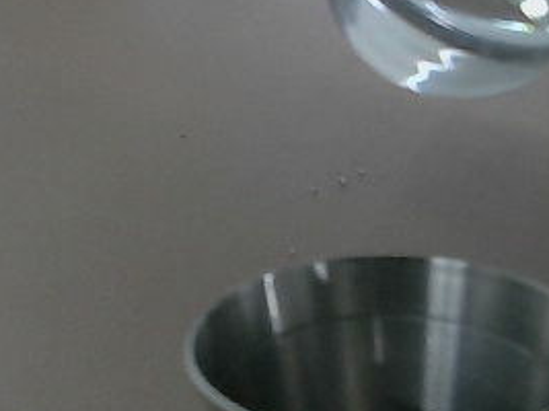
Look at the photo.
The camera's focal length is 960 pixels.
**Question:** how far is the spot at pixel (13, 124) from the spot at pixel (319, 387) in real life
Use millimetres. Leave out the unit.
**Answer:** 494

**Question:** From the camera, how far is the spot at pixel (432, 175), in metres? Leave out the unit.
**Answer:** 0.591

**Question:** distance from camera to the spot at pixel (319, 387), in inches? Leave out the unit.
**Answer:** 5.2

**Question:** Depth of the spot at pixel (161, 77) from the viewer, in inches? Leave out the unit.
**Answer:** 25.8

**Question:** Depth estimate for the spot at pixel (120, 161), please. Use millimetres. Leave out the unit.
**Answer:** 571

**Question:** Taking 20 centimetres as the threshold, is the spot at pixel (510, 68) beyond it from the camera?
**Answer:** no

